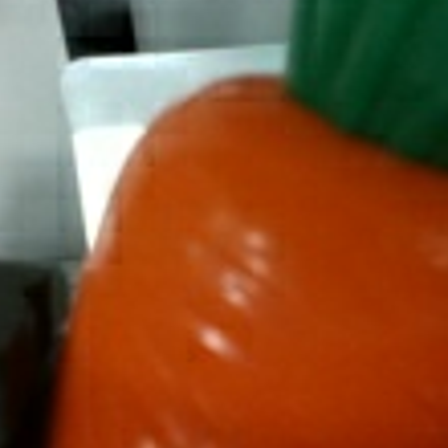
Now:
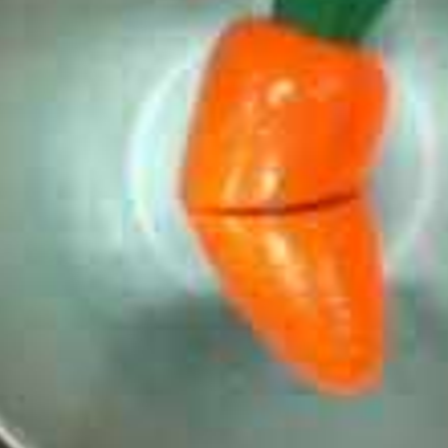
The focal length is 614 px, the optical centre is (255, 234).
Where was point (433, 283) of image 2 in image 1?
out of view
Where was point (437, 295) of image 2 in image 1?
out of view
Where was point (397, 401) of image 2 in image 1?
out of view
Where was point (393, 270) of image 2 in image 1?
out of view
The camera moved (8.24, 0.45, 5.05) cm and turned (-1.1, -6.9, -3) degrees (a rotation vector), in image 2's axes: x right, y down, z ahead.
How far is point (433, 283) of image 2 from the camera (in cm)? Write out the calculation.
Same point in image 1: out of view, so can't triangulate
Estimated depth ≈ 16.1 cm
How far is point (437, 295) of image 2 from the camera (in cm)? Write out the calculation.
Same point in image 1: out of view, so can't triangulate
Estimated depth ≈ 16.0 cm
